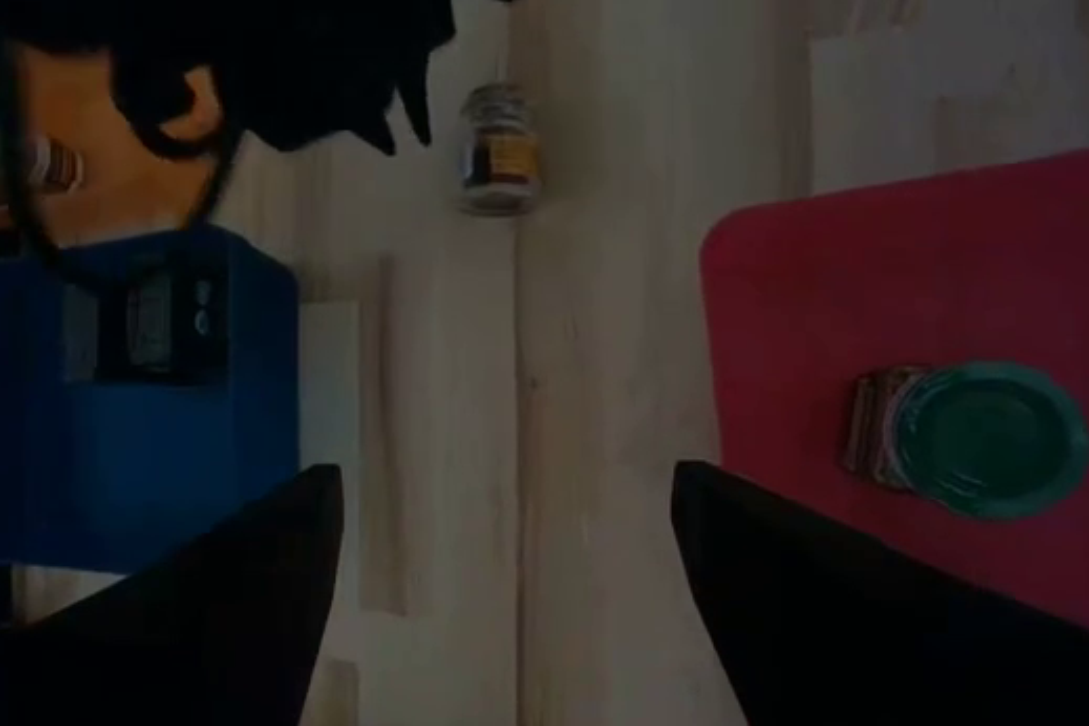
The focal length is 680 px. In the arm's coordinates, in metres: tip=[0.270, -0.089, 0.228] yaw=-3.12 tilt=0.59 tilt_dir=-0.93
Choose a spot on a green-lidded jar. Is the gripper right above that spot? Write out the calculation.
Green-lidded jar: at (974, 429)
Where the gripper would land: (650, 471)
Offset right in the image ≈ 0.101 m
Offset up in the image ≈ 0.015 m
Image right, in the arm's axes = (cos(yaw), sin(yaw)) = (cos(-3.12), sin(-3.12)) = (-1.000, -0.022)
Image up, in the arm's axes = (-sin(yaw), cos(yaw)) = (0.022, -1.000)
Move = offset right · image right + offset up · image up = 0.101 · (-1.000, -0.022) + 0.015 · (0.022, -1.000) = (-0.101, -0.017) m
Goal = tip + move = (0.270, -0.089) + (-0.101, -0.017) = (0.169, -0.106) m
Distance to move = √((-0.101)² + (-0.017)²) = 0.102 m
Lined up (within 0.02 m)? 0.102 ≥ 0.02, so no
